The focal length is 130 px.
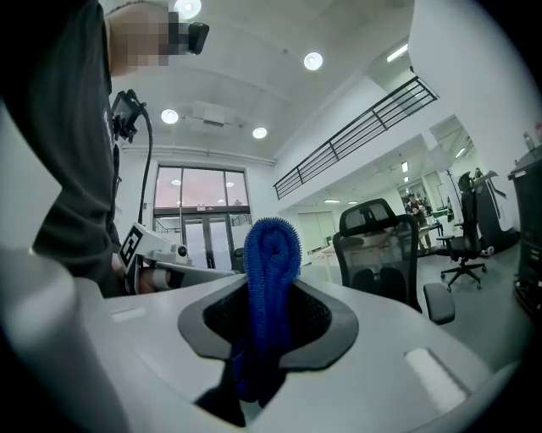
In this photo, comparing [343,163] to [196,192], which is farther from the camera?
[196,192]

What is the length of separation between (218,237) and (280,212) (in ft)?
8.783

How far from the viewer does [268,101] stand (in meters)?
3.215

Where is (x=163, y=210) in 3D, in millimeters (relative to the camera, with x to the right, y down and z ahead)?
(-3509, -29, 3488)

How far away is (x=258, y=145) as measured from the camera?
486.6 centimetres

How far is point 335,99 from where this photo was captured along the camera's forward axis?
3.017 meters

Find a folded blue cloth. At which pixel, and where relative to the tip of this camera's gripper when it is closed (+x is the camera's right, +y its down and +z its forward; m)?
(272,253), offset (0.008, -0.022, -0.015)

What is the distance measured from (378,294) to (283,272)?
812 mm

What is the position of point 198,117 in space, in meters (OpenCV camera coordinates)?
(-2.260, -2.949, 3.158)

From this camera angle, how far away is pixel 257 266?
0.084m

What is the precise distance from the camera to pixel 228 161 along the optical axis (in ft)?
15.862

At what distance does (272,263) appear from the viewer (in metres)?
0.087

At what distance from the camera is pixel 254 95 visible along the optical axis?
9.743ft

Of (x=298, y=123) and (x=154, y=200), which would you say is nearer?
(x=154, y=200)

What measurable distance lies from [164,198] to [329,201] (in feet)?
20.210

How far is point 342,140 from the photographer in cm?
310.9

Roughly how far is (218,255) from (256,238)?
452.3cm

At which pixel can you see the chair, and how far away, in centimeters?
[382,253], 55.8 centimeters

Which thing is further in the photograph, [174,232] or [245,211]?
[245,211]
